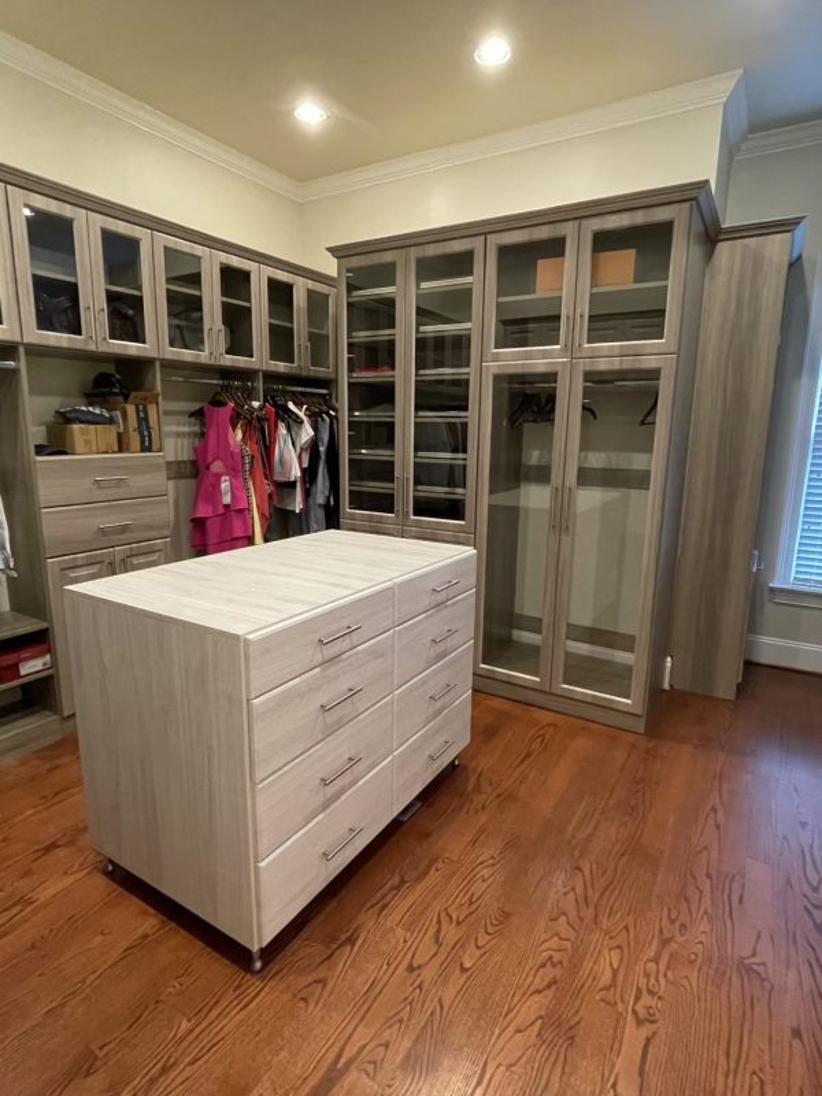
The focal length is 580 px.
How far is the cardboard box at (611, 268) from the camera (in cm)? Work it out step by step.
Edge pixels: (591, 268), (635, 268)
Physical span ≈ 19.5 cm
Span in the image = 635 - 591 = 44 px
Depth = focal length * physical span / span in the image = 580 * 19.5 / 44 = 257.0 cm
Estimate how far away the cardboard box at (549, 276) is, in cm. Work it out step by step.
Edge pixels: (550, 257), (549, 295)
Physical span ≈ 17.4 cm
Span in the image = sqrt((550 - 549)^2 + (295 - 257)^2) = 38 px
Depth = focal length * physical span / span in the image = 580 * 17.4 / 38 = 265.6 cm
